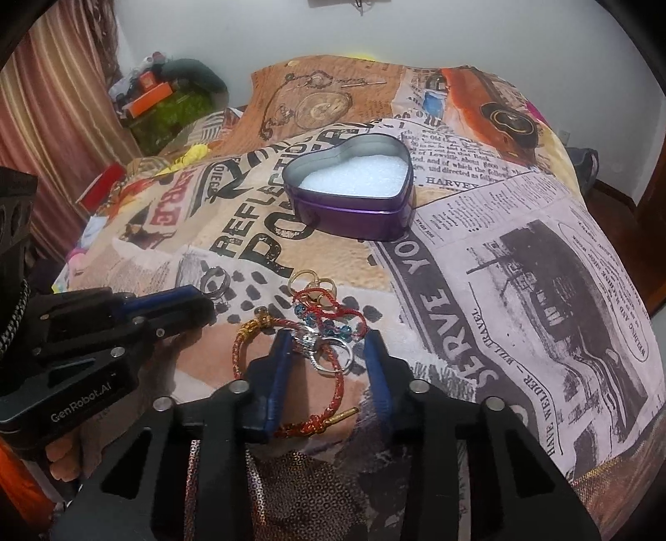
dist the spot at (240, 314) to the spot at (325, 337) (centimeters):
5.0
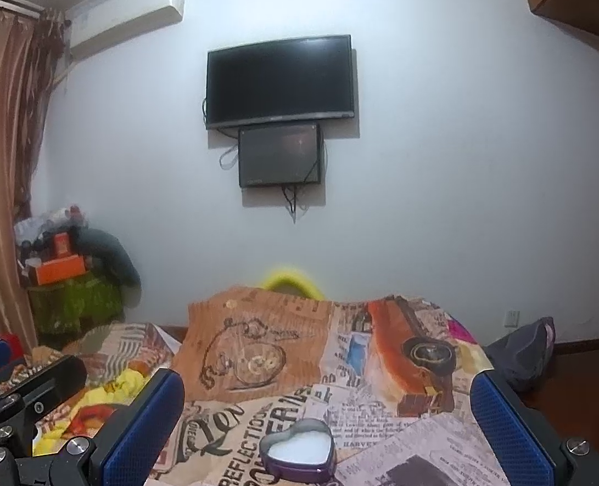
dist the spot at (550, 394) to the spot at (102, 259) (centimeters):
243.4
